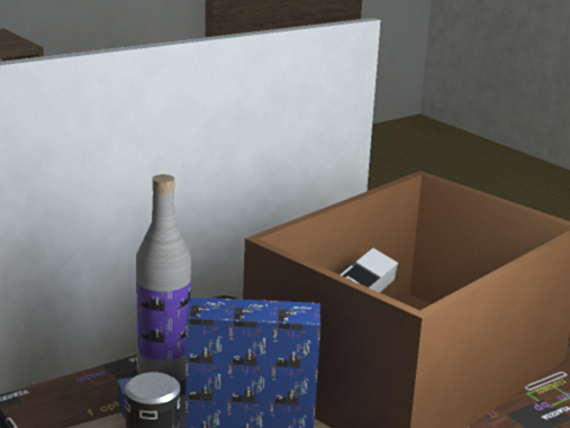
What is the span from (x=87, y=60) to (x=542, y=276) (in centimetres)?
75.0

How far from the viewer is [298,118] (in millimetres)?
1864

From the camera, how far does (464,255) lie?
165.0 cm

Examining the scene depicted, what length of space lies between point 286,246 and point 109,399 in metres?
0.325

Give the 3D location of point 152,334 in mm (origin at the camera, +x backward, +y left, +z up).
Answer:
(-1439, 185, -168)

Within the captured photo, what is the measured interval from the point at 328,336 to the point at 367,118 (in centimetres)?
70.8

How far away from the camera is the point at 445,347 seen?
1.293m

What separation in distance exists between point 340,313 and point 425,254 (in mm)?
421

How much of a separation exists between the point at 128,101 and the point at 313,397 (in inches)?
24.32

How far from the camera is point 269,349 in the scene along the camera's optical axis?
4.133ft

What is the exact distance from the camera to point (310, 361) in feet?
4.151

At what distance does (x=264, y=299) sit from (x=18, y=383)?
21.29 inches

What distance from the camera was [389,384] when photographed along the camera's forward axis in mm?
1294

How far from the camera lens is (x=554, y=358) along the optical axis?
155.5 centimetres

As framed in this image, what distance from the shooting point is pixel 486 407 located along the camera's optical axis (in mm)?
1431

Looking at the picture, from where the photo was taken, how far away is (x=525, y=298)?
55.81 inches

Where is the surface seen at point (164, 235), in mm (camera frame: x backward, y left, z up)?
(-1397, 163, -29)

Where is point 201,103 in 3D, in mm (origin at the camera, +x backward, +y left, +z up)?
(-1734, 140, 185)
